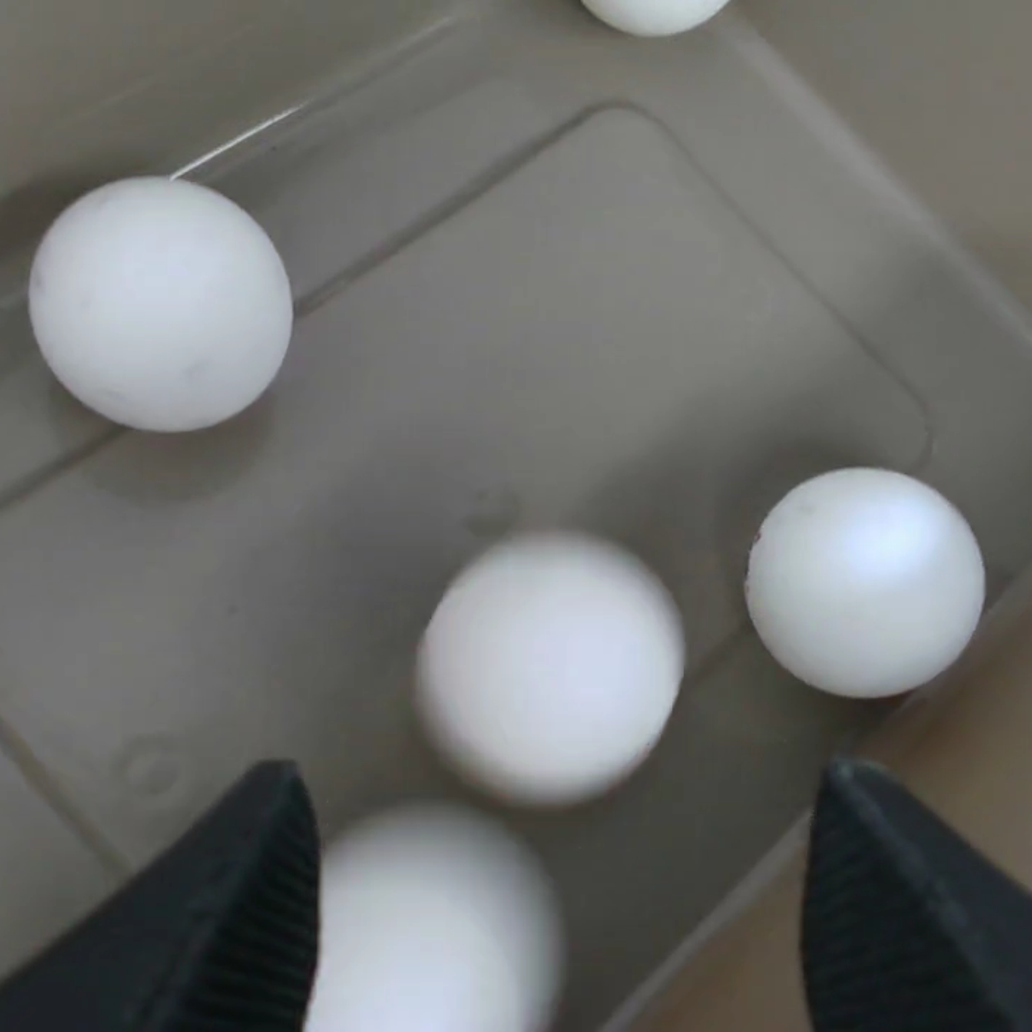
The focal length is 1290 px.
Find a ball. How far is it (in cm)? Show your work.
Pixel: (162, 291)
Opposite edges: (29, 304), (291, 304)
Size in the image = 291 - 29 = 262 px
True size ≈ 3.9 cm
Distance = focal length * true size / size in the image = 1290 * 3.9 / 262 = 19.2 cm
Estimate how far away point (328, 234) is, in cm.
24.5
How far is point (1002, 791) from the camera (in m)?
0.20
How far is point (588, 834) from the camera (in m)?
0.22
